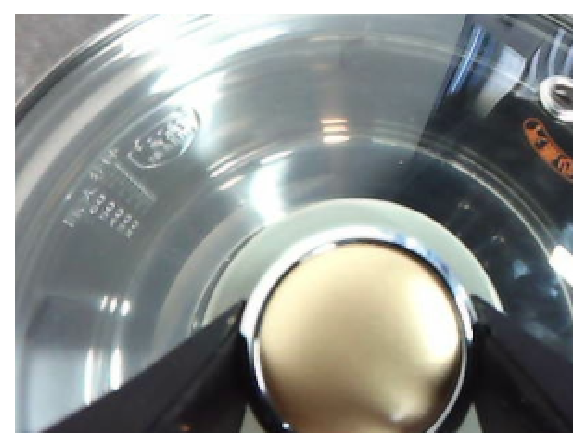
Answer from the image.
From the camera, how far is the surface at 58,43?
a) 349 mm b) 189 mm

a) 349 mm

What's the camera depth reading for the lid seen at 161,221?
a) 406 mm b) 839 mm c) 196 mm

c) 196 mm

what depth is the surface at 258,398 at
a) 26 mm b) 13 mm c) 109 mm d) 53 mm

c) 109 mm

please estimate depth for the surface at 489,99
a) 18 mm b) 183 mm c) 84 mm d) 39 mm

b) 183 mm

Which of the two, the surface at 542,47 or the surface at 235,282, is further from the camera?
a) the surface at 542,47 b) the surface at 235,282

a) the surface at 542,47

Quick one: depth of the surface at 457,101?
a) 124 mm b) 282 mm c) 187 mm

c) 187 mm

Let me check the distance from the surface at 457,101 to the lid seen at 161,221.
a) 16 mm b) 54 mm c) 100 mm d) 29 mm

c) 100 mm

